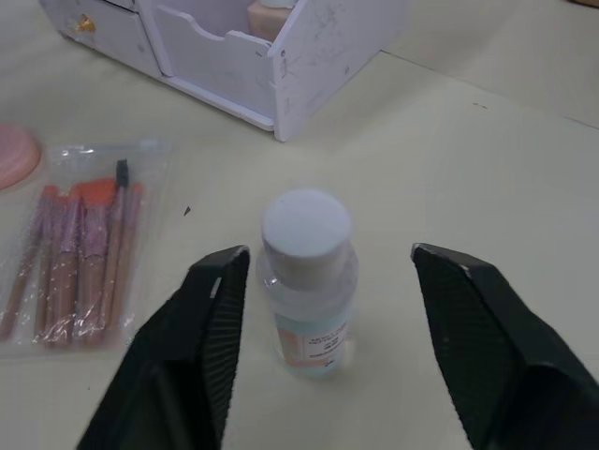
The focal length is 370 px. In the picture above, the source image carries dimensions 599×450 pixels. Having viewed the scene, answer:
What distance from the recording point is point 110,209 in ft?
0.73

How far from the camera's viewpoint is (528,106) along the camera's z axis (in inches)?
10.69

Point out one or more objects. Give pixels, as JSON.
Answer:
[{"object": "small clear bottle", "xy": [307, 280]}]

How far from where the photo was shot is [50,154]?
0.837 ft

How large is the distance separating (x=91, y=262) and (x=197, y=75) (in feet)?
0.49

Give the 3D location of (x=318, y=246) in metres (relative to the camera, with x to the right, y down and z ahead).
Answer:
(0.004, 0.006, 0.085)

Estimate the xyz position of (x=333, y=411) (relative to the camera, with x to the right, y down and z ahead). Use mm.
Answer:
(14, 80, 154)

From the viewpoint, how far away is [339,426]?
150 millimetres

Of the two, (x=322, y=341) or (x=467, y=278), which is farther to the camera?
(x=322, y=341)

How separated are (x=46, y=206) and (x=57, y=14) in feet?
0.67

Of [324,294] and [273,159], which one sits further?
[273,159]

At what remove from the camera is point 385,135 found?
0.26m

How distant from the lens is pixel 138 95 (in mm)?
296

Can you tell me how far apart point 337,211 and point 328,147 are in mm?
171

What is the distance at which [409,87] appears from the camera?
0.955ft

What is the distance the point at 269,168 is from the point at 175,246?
7.8cm

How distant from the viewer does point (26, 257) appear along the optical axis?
203mm

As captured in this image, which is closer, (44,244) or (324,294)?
(324,294)
